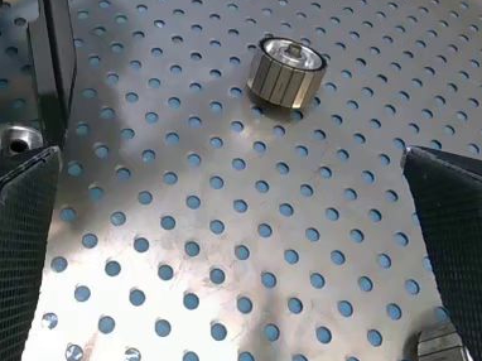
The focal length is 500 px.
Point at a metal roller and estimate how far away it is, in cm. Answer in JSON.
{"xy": [287, 71], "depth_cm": 23.6}
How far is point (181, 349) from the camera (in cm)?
18.6
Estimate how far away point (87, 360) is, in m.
0.178
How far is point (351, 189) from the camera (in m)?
0.237
